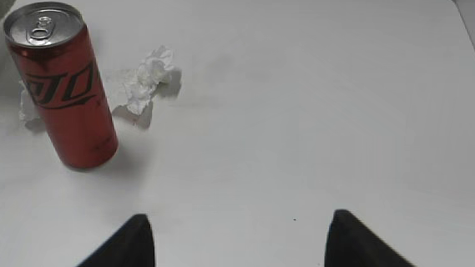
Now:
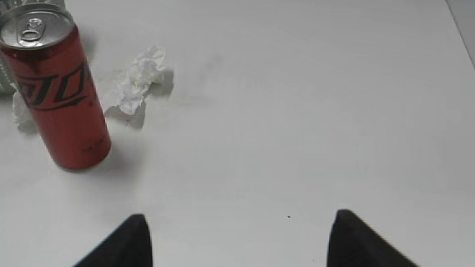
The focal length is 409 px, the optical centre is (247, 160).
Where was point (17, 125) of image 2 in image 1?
[24, 123]
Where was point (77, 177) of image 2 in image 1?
[83, 176]
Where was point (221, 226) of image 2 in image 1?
[227, 228]
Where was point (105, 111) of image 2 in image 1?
[112, 110]
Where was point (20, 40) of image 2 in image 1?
[29, 38]
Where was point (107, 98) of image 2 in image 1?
[114, 97]
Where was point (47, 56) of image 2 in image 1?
[55, 55]
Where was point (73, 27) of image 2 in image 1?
[83, 27]
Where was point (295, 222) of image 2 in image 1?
[301, 225]
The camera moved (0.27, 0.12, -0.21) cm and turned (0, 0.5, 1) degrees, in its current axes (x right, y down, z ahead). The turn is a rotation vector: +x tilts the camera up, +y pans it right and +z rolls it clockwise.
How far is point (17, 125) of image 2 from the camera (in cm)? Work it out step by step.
In image 1: (24, 123)
Lens distortion: small
Corrected for the turn = (24, 123) rotated by (0, -0.5, -1) degrees = (19, 127)
Shift in x = 19 - 17 = 2 px, too small to triangulate
Estimated depth: about 40.7 cm
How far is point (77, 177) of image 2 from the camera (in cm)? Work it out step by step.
In image 1: (83, 176)
Lens distortion: small
Corrected for the turn = (83, 176) rotated by (0, -0.5, -1) degrees = (79, 179)
Shift in x = 79 - 77 = 2 px, too small to triangulate
Estimated depth: about 37.5 cm
